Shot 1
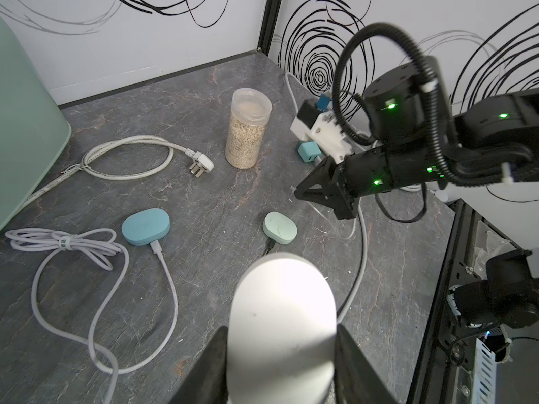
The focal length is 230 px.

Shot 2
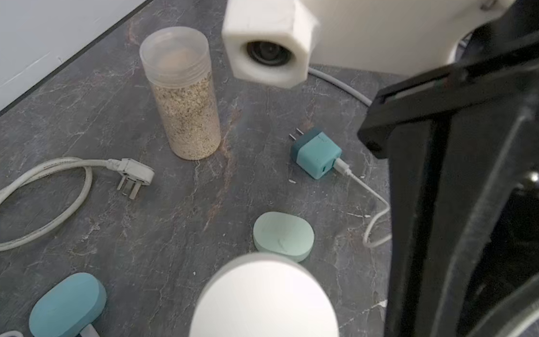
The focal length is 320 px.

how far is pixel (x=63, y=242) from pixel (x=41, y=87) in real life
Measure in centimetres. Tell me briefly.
Straight line: 24.7 centimeters.
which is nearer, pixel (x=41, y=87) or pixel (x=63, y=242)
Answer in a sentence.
Pixel (x=63, y=242) is closer.
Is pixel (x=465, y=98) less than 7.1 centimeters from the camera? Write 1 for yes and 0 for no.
0
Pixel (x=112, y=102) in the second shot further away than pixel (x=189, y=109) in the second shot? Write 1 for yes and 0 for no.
1
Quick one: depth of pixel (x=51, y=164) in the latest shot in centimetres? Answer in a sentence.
It's about 36.7 centimeters away.
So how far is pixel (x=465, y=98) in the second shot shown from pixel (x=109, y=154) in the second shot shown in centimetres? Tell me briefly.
Straight line: 38.2 centimeters.
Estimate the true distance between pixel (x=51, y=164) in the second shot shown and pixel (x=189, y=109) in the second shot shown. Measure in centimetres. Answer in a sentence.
It's about 18.4 centimeters.
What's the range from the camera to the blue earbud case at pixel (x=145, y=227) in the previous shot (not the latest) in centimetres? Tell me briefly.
Estimated at 32.1 centimeters.
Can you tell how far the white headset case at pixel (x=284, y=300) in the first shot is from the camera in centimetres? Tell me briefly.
About 8.1 centimeters from the camera.
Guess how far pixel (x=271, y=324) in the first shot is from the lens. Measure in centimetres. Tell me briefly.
Looks like 8.0 centimeters.
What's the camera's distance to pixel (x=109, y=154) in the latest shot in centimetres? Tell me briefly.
Roughly 39.0 centimeters.
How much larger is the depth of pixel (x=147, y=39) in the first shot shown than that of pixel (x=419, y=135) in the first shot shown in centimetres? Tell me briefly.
25.6 centimeters behind.
